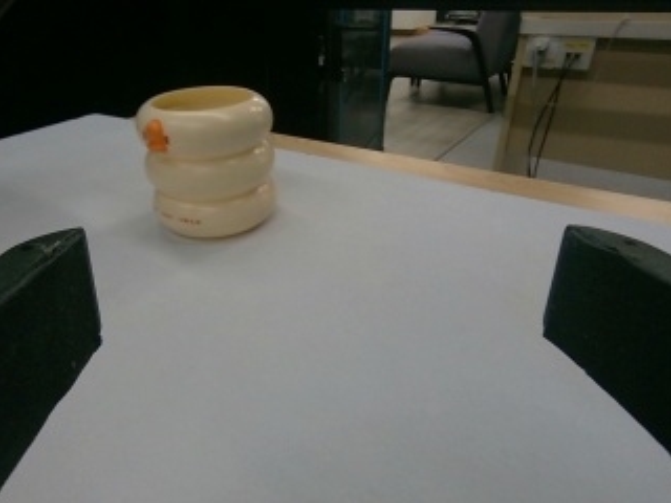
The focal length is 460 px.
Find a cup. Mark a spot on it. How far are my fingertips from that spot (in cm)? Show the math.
Where the fingertips would meet: at (324, 277), depth ~ 11.2 cm
Cup: at (210, 162), depth ~ 32.7 cm
Ahead = object depth - fingertip depth = 32.7 - 11.2 = 21.5 cm
Right of the fingertips ~ -6.5 cm
Down from the fingertips ~ -7.0 cm
Straight-line distance = sqrt(ahead**2 + right**2 + down**2) = sqrt(21.5**2 + (-6.5)**2 + (-7.0)**2) = 23.5 cm
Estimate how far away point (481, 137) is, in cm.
269.8
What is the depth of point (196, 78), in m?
1.54
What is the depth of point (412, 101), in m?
3.49
